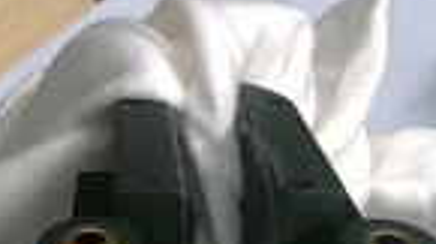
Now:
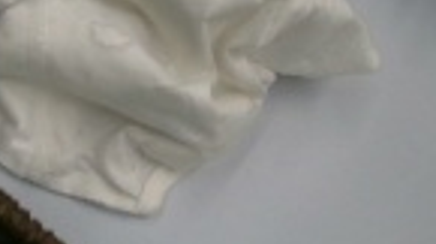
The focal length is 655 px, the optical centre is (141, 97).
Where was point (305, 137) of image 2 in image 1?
out of view
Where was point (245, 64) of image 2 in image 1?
out of view
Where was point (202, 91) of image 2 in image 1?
out of view
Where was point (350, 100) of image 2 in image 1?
out of view
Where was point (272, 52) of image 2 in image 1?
out of view
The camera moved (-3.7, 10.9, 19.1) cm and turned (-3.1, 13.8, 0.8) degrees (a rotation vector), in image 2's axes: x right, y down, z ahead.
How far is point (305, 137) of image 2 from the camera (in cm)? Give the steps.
Match in image 1: out of view, so can't triangulate
Estimated depth ≈ 35.4 cm
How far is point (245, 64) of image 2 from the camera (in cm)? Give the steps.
Match in image 1: out of view, so can't triangulate
Estimated depth ≈ 30.0 cm
